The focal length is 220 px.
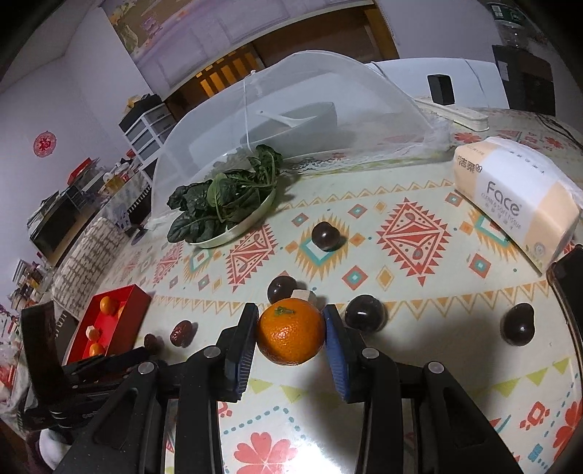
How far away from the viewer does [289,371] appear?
0.15m

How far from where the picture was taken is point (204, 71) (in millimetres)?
1121

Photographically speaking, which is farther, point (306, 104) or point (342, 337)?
point (306, 104)

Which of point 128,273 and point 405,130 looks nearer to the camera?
point 405,130

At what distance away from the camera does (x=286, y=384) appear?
0.482 ft

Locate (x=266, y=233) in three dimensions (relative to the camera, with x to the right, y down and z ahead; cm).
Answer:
(-2.8, -2.3, 28.3)

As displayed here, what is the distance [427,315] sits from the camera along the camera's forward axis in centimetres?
13.6

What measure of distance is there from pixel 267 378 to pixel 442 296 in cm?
15.0

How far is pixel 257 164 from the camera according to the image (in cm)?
30.2

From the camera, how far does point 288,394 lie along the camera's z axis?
5.54 inches

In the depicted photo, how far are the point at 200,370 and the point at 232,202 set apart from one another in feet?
0.75

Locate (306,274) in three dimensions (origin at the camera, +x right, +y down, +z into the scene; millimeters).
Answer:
(17, 22, 213)

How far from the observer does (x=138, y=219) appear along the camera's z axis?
1.39m

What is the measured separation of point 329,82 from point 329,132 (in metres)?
0.09

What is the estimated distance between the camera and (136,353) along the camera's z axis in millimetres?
201

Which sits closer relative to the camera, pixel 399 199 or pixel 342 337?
pixel 342 337

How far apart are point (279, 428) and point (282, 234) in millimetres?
206
